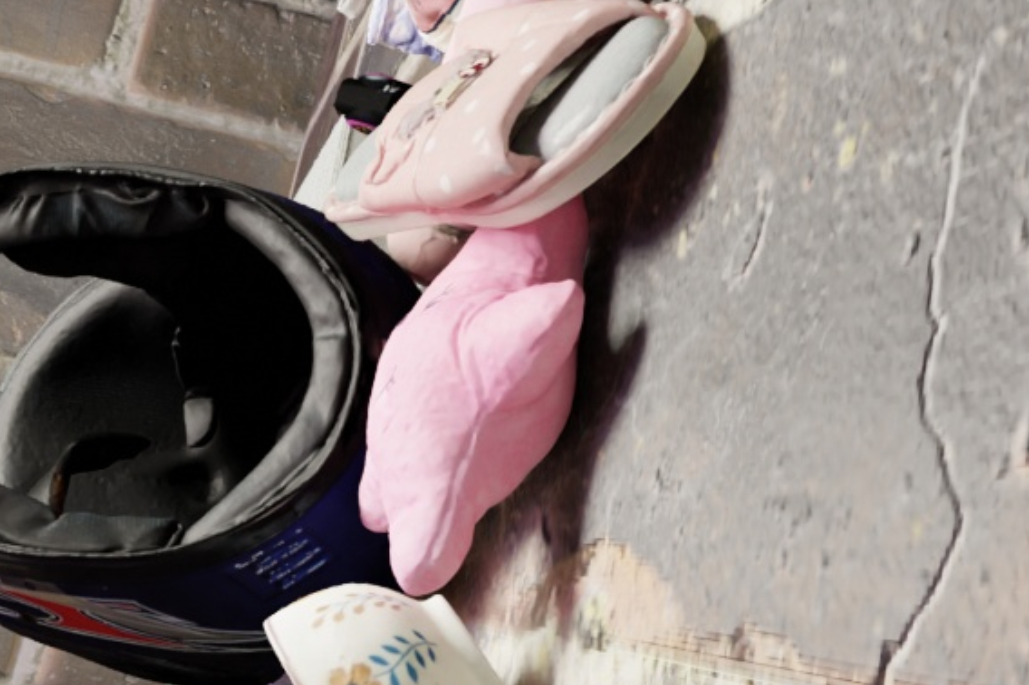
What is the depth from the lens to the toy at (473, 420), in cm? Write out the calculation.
Edges: (587, 217), (361, 520)
Real size across the view: about 15.5 cm
Apparent size = sqrt((587 - 361)^2 + (520 - 217)^2) = 378 px
Focal length: about 1660 px
Depth = focal length * real size / apparent size = 1660 * 15.5 / 378 = 68.1 cm
